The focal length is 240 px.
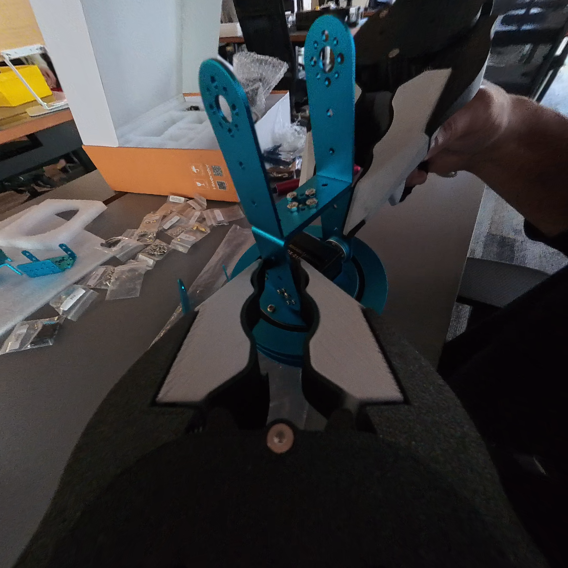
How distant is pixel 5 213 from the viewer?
0.461m

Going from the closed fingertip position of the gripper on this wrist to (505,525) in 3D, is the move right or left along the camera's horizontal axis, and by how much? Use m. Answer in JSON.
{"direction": "right", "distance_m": 0.040}

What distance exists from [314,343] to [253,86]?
0.598 m

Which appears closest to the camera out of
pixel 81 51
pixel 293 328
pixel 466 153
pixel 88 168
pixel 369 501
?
pixel 369 501

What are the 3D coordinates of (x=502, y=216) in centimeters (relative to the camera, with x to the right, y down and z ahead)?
(135.8, -42.1, 148.4)

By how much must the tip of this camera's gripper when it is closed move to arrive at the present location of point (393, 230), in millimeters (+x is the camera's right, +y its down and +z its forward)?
(158, -63, 190)

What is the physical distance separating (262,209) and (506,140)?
0.231m

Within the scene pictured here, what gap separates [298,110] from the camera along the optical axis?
2011 mm

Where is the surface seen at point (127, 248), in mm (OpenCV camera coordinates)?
(-235, -54, 358)

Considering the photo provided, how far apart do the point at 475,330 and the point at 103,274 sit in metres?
0.464

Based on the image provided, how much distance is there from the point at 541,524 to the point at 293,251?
21.6cm

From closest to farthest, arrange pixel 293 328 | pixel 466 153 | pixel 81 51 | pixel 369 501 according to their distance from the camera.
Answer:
1. pixel 369 501
2. pixel 293 328
3. pixel 466 153
4. pixel 81 51

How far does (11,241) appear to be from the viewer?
14.44 inches

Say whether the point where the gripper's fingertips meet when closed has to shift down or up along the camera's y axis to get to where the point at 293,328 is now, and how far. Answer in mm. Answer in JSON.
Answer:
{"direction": "down", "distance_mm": 44}

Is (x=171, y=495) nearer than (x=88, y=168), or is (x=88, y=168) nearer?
(x=171, y=495)

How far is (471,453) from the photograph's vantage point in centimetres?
5.3

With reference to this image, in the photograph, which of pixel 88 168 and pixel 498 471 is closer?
pixel 498 471

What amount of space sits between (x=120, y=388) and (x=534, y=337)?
265 mm

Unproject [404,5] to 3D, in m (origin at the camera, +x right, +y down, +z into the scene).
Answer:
(0.075, -0.174, 0.149)

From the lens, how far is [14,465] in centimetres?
19.6

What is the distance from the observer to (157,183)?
0.435 metres

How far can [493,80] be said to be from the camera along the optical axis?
1.468m

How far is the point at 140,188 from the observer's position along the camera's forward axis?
1.501ft

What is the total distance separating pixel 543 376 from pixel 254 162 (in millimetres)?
236

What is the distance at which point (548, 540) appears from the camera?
0.435 feet

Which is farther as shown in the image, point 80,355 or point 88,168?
point 88,168

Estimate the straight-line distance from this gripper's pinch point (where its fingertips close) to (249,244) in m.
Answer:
0.202
